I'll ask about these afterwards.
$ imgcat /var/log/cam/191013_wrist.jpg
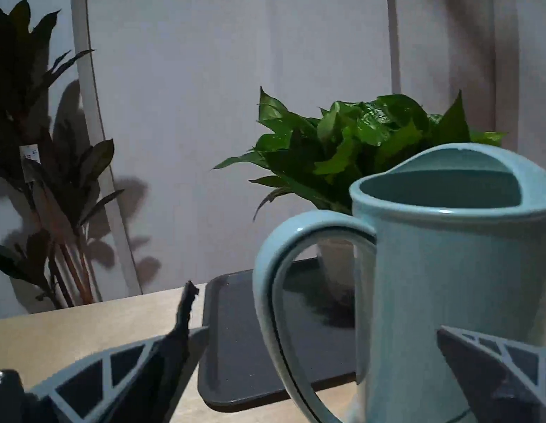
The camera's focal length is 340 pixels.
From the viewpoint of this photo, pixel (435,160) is 0.19 metres away.
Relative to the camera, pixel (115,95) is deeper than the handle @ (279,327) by 1.46 metres.
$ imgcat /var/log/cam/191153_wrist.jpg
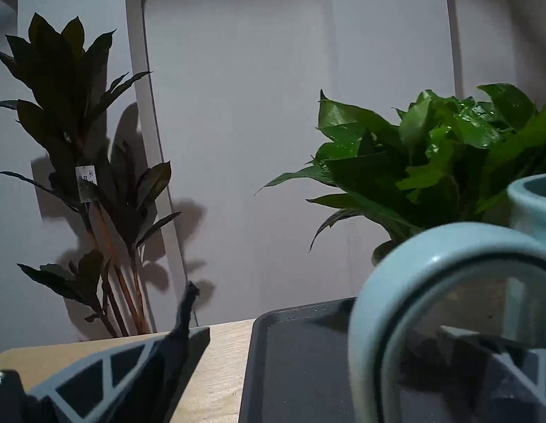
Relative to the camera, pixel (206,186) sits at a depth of 1.67 metres.
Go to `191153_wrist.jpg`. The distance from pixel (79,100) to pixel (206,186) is 0.64 metres.
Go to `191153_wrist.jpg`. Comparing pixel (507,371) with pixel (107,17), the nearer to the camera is pixel (507,371).
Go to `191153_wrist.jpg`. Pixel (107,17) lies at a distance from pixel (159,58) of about 0.29 metres.
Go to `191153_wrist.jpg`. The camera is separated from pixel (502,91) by 0.22 metres.
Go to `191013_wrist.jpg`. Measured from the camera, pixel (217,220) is 1.77 metres away.
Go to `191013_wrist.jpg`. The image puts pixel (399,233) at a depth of 0.14 metres.
